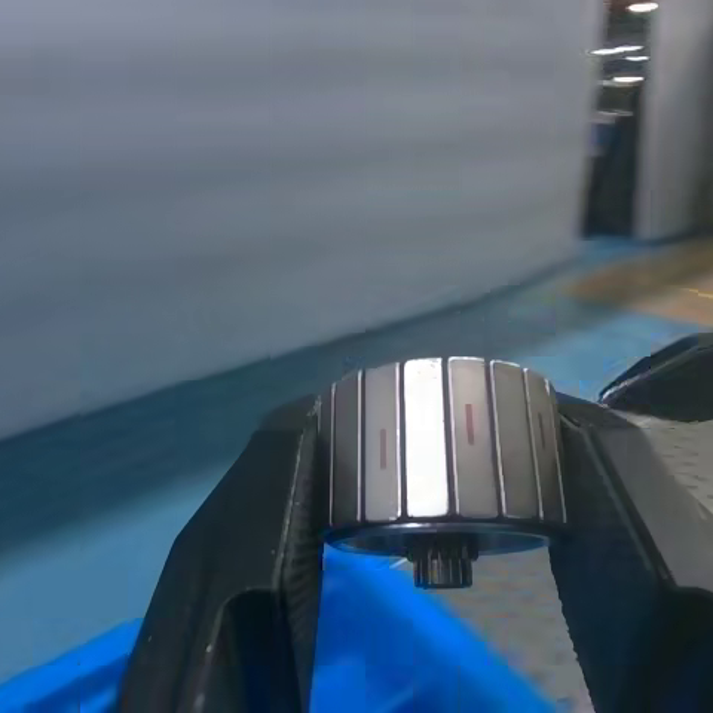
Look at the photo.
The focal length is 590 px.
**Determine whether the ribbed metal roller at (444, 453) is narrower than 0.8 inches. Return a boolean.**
false

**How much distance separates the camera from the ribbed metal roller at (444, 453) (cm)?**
7.7 centimeters

